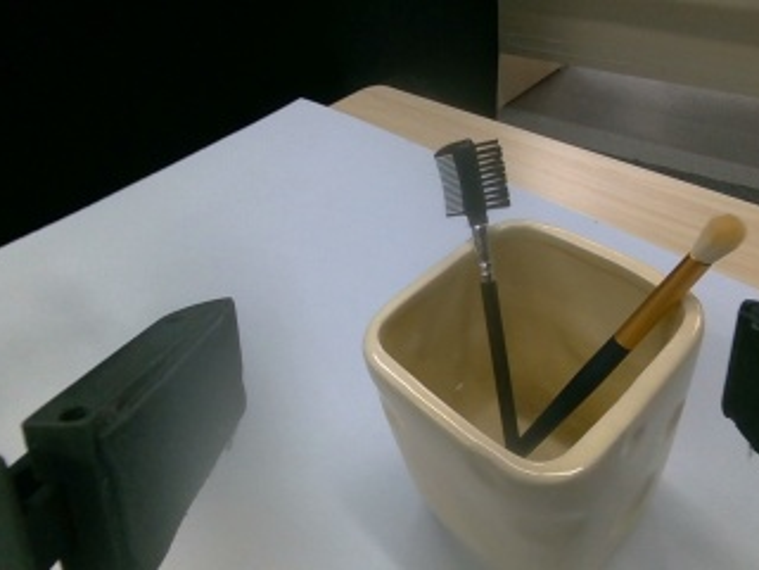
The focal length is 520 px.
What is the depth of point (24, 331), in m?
0.365
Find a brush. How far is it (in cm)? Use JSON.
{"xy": [719, 236], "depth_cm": 13.6}
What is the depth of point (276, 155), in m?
0.495
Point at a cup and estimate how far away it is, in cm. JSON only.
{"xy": [539, 509], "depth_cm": 13.0}
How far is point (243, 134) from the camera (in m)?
0.542
